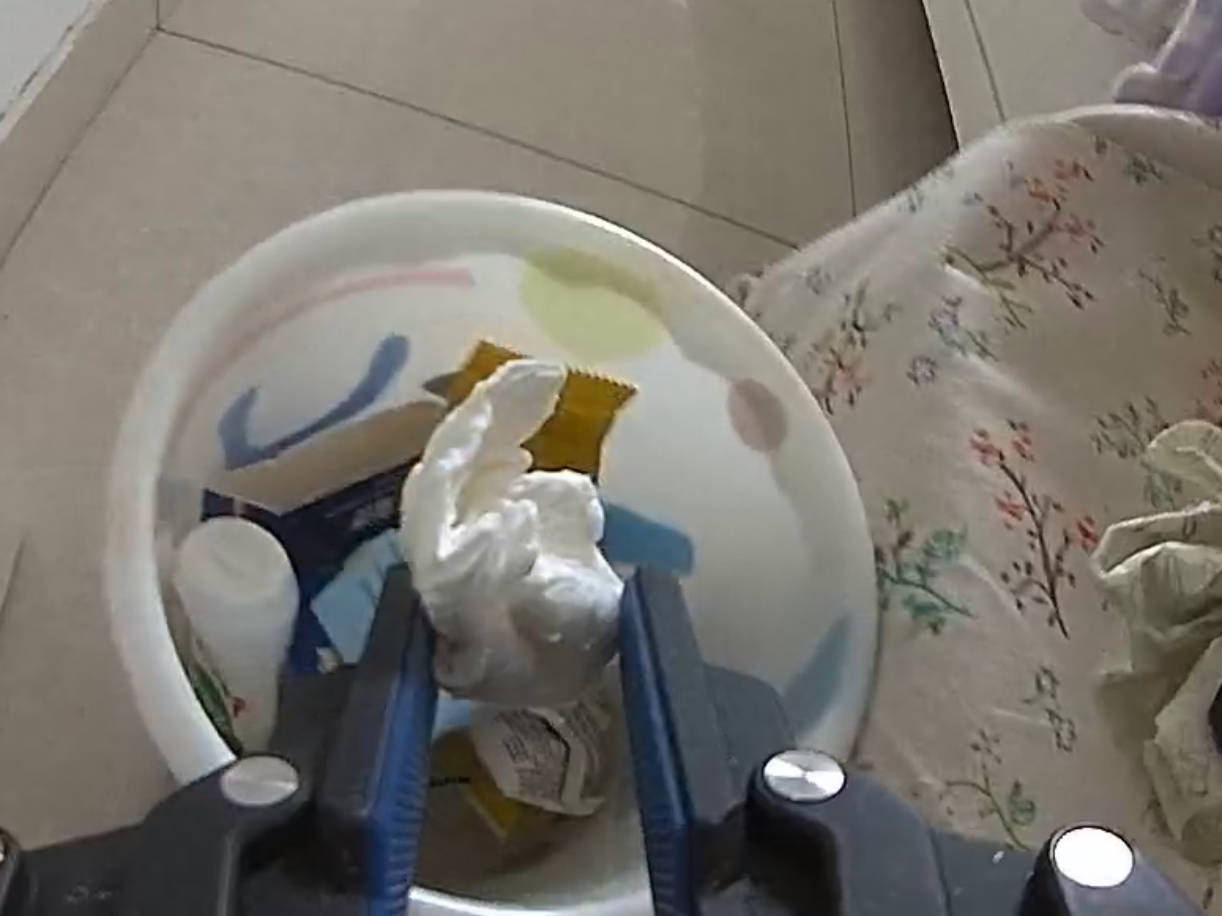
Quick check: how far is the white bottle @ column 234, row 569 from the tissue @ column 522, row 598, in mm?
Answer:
158 mm
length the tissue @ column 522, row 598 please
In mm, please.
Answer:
41 mm
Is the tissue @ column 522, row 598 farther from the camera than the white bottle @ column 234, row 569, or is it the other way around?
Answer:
The white bottle
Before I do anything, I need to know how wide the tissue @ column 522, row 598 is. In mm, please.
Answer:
24 mm
